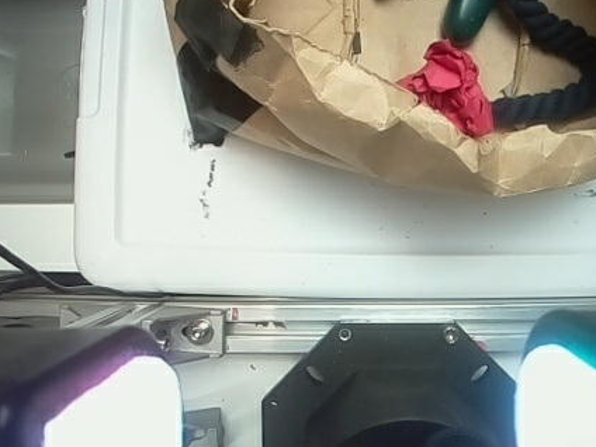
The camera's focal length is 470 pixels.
Give me the range from the camera to the spot at pixel (x=267, y=61). Reply in plain English. -> The spot at pixel (x=267, y=61) is at a depth of 0.170 metres.
Give me the range from the camera to the spot at pixel (x=184, y=130). Reply in plain English. -> The spot at pixel (x=184, y=130) is at a depth of 0.298 metres.
Give me the range from the camera to the spot at pixel (x=301, y=82). Reply in plain English. -> The spot at pixel (x=301, y=82) is at a depth of 0.168 metres.
